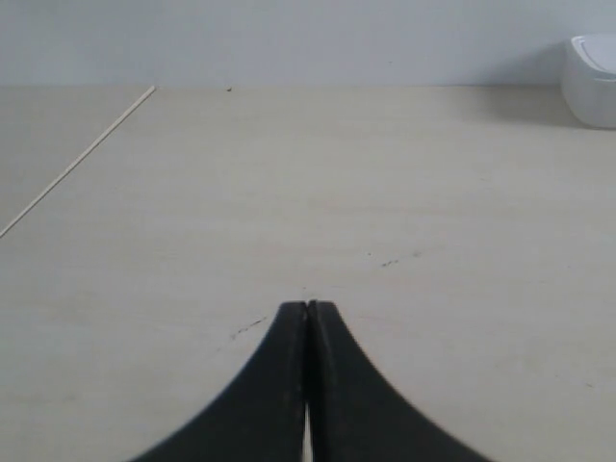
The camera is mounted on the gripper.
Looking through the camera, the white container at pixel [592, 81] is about 50 cm away.
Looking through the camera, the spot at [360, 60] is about 64 cm away.
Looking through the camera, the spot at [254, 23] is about 63 cm away.
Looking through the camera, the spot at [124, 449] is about 28 cm away.
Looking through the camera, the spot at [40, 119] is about 66 cm away.
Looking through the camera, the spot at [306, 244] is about 40 cm away.
